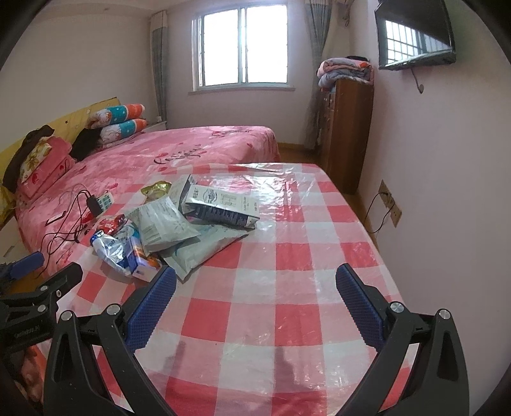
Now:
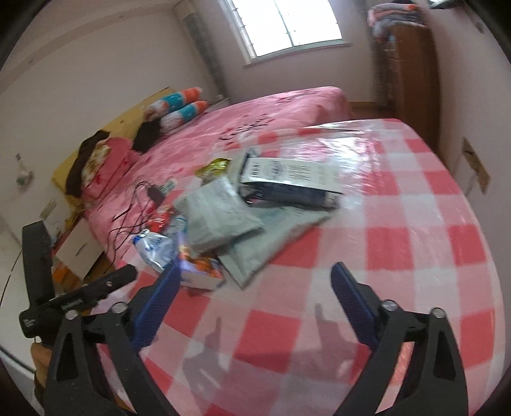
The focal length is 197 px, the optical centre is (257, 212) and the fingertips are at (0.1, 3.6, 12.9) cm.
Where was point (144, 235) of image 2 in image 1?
[99, 235]
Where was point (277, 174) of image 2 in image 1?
[212, 199]
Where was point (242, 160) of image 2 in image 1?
[184, 185]
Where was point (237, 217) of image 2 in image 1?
[181, 228]
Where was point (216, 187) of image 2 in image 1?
[163, 203]
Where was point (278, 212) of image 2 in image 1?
[209, 228]
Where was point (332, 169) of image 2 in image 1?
[253, 200]
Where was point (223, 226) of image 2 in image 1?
[170, 233]
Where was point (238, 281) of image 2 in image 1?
[180, 276]
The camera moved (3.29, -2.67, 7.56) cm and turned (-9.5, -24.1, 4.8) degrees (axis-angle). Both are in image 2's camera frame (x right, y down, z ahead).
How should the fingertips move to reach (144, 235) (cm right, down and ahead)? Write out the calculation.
In image 1: (99, 235)
Lens distortion: too large to triangulate
Depth: about 24.7 cm
Right of the camera: about -16.2 cm
Down from the camera: about 3.3 cm
From the fingertips = (right, down, depth) - fingertips = (-16.2, 3.3, 24.7) - (0.1, 3.6, 12.9) = (-16.3, -0.3, 11.8) cm
Between the fingers? no
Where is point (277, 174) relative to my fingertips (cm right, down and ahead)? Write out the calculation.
In image 1: (212, 199)
Lens distortion: too large to triangulate
Depth: about 25.1 cm
Right of the camera = (x - centre x) * depth / focal length = (277 - 257) * 25.1 / 197 = 2.5 cm
Down from the camera = (y - centre y) * depth / focal length = (174 - 212) * 25.1 / 197 = -4.8 cm
From the fingertips = (right, down, depth) - fingertips = (2.5, -4.8, 25.1) - (0.1, 3.6, 12.9) = (2.4, -8.4, 12.2) cm
Between the fingers? no
